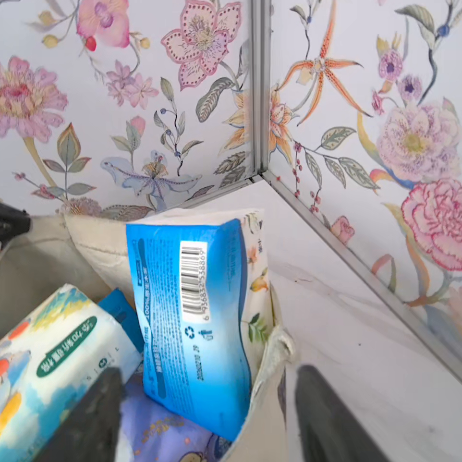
Query: Does the blue-and-white pack measure wider than 0.05 m across? Write 1 for yes and 0 for no.
Result: 1
Query: How long is the blue-and-white pack please?
Result: 0.14 m
Query: At what distance from the camera does the blue-and-white pack appear?
Result: 0.19 m
